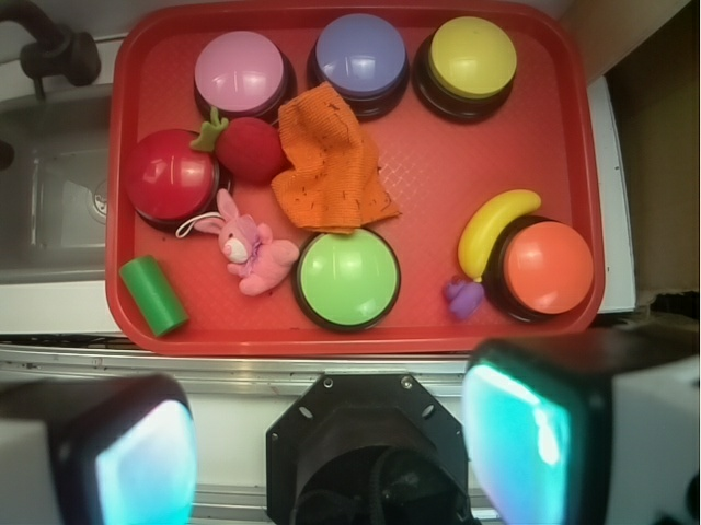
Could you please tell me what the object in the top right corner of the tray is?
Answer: It is a round yellow button with a black base.
Find out if the blue button near x=360, y=55 is farther than 60 cm from the camera
Format: JSON
Answer: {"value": false}
Say how far the orange button near x=548, y=267 is from the cloth near x=331, y=164. (Unit: cm) Format: JSON
Answer: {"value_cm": 17.5}
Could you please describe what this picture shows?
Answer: A red tray next to a sink holds several round coloured buttons, an orange cloth, a pink plush rabbit, a yellow banana-shaped object and a few other small items, with parts of a gripper visible at the bottom.
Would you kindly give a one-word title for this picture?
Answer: Buttons
Depth to the green button near x=348, y=278, please. (Unit: cm) Format: JSON
Answer: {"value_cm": 26.1}
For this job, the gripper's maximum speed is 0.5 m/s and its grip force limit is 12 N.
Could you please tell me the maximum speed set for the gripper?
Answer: The gripper's maximum speed is 0.5 m/s.
